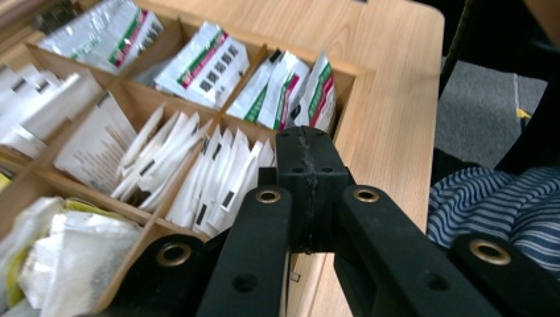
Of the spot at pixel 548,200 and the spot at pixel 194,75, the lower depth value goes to the spot at pixel 194,75.
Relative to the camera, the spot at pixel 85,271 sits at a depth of 125 millimeters.
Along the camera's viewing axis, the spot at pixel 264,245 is 61 millimeters out.
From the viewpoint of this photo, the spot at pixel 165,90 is 172 millimeters away.
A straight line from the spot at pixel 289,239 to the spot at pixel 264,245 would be 8 millimeters long.
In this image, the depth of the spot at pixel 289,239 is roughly 67 millimeters.
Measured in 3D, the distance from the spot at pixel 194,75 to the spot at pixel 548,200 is 327 millimeters.
